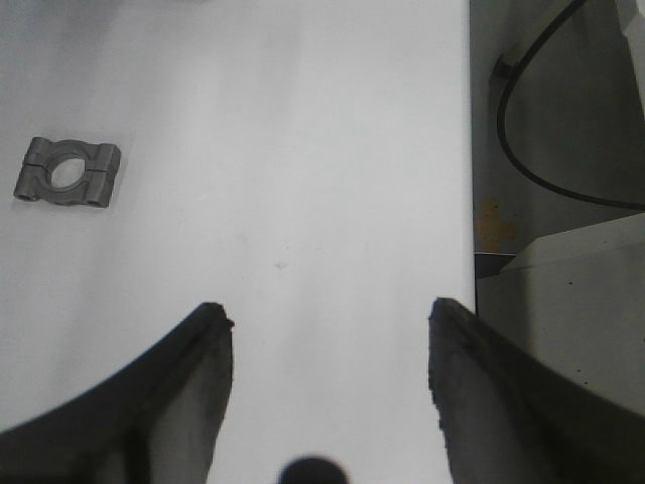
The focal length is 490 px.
**Question:** depth from camera for point <285, 161>
Use centimeters. Return JSON.
**Answer:** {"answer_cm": 30.9}

**Question:** Which one is less deep in the scene, point <210, 313> or point <86, 159>? Return JSON.
**Answer:** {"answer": "point <210, 313>"}

**Question:** For this image, determine the depth of point <150, 56>. Use centimeters. Return JSON.
**Answer:** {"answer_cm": 33.8}

**Question:** Distance of point <369, 62> from the lens? Use centimeters. Return JSON.
**Answer:** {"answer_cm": 33.8}

**Question:** distance camera point <416, 218>
Use centimeters. Return JSON.
**Answer:** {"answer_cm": 29.6}

**Question:** What's the range from the camera to point <149, 123>? Use centimeters. Return JSON.
**Answer:** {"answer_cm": 31.8}

**Question:** Quick check: how far is point <149, 123> from point <150, 56>? Use centimeters. Return JSON.
**Answer:** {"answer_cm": 5.3}

